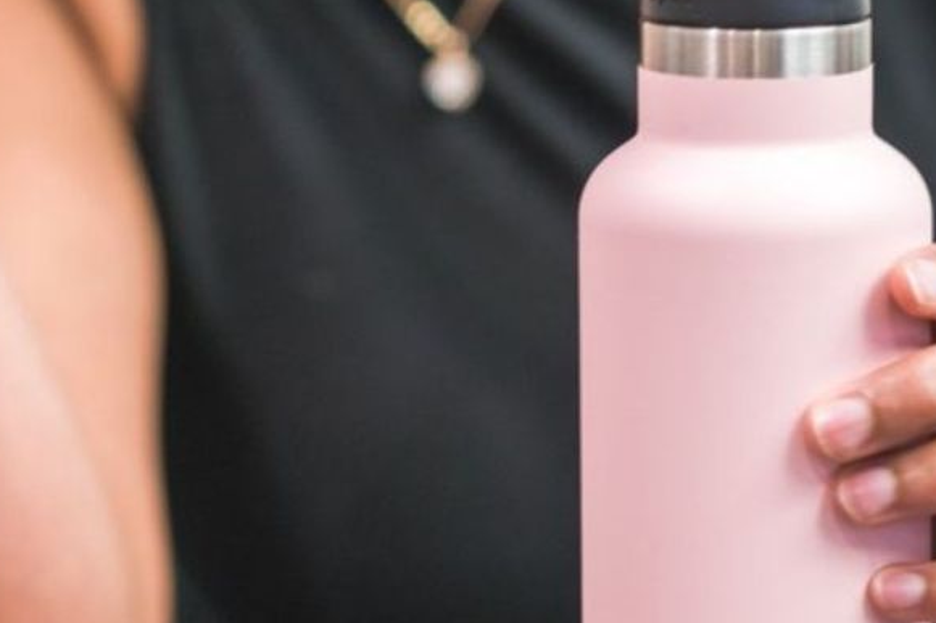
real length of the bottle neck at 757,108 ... 48 mm
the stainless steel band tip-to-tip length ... 47 mm
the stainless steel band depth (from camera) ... 943 mm
